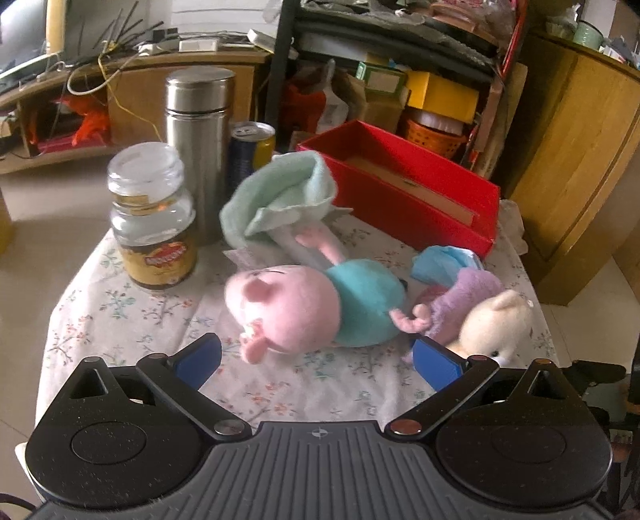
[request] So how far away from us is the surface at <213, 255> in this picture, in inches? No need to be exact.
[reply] 12
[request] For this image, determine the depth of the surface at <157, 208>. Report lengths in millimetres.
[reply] 198
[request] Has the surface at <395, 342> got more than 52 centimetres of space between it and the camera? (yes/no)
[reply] no
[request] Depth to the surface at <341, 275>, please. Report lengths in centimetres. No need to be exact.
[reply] 23
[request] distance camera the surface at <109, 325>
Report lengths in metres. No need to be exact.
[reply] 0.23
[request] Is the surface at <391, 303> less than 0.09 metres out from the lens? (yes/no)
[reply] no
